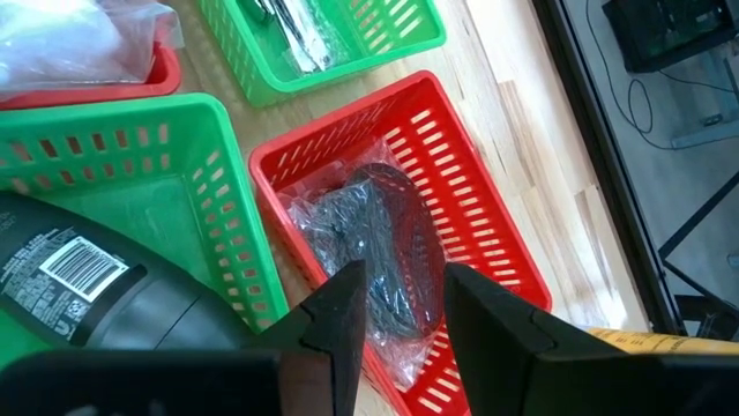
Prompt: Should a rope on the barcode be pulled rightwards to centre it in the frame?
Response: yes

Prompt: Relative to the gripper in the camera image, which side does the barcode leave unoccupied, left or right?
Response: right

